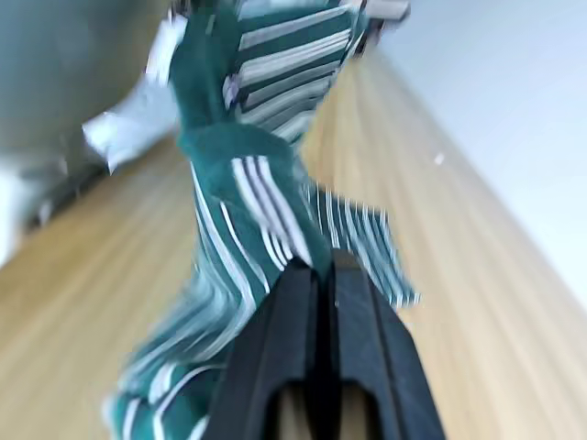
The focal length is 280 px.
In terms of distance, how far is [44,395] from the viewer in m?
0.154

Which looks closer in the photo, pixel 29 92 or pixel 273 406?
pixel 273 406

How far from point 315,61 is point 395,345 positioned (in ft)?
0.523

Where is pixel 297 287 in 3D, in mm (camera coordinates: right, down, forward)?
(-1, 13, 70)

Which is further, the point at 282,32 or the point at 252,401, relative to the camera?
the point at 282,32

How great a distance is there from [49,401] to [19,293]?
7.4cm

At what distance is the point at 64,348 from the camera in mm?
172

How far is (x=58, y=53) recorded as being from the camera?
15.9 centimetres

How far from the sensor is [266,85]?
152 millimetres

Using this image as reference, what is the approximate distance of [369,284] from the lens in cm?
7.0

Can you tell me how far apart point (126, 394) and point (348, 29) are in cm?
24.9

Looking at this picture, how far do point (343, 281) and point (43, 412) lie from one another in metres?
0.191

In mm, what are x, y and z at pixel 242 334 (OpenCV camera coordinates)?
(-14, 23, 65)

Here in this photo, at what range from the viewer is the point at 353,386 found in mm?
55

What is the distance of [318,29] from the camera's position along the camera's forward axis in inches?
5.92

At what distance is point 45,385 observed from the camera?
0.157 metres

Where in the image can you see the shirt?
(252, 197)
